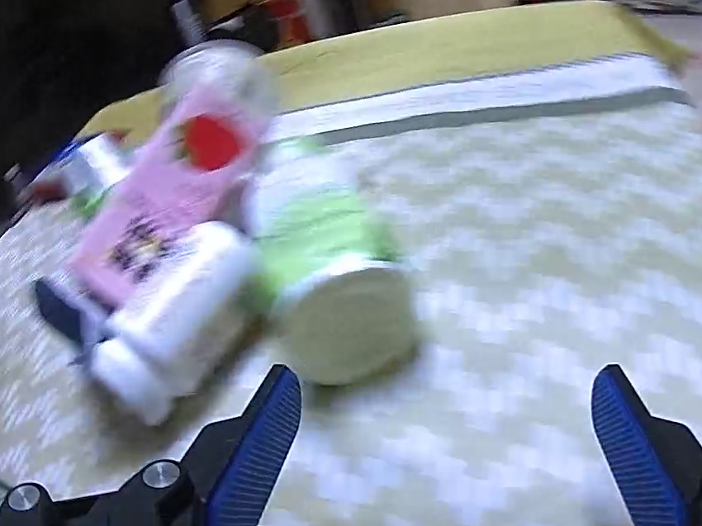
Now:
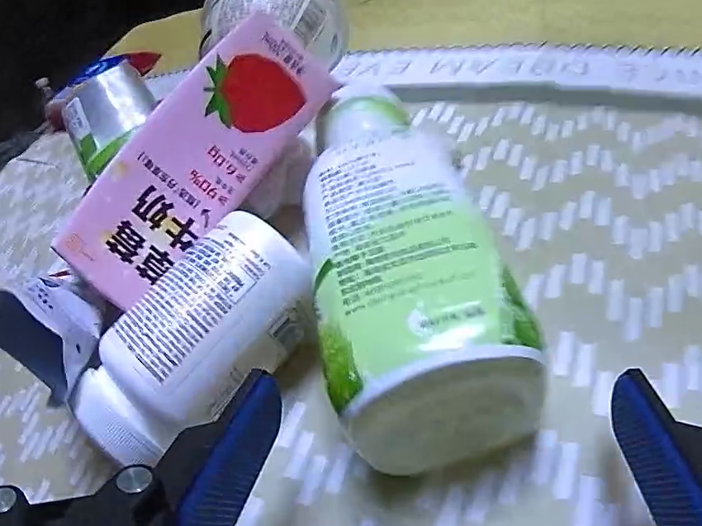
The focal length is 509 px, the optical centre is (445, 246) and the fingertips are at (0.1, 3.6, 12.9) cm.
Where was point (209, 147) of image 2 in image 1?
[176, 185]
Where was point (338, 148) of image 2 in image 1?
[272, 173]
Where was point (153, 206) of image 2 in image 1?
[137, 231]
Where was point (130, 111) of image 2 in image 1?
[113, 169]
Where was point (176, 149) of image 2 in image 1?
[154, 189]
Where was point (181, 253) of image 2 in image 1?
[162, 258]
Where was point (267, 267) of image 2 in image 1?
[226, 255]
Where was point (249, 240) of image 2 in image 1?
[212, 239]
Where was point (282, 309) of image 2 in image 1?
[240, 280]
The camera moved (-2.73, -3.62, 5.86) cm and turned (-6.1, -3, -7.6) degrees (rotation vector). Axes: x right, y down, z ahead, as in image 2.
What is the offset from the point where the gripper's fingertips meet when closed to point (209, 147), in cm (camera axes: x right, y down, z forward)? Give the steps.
Same point in image 1: (176, 185)
Lens distortion: too large to triangulate
Depth ≈ 17.5 cm
Right of the camera ≈ -8.9 cm
Down from the camera ≈ -3.8 cm
From the fingertips = (right, down, depth) - fingertips = (-8.9, -3.8, 17.5) - (0.1, 3.6, 12.9) = (-9.0, -7.4, 4.6) cm
If I closed now, would that point be between the fingertips? no
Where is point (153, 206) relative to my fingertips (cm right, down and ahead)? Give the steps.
Same point in image 1: (137, 231)
Lens distortion: too large to triangulate
Depth ≈ 16.2 cm
Right of the camera ≈ -10.6 cm
Down from the camera ≈ -1.4 cm
From the fingertips = (right, down, depth) - fingertips = (-10.6, -1.4, 16.2) - (0.1, 3.6, 12.9) = (-10.7, -5.0, 3.3) cm
If I closed now, would that point be between the fingertips? no
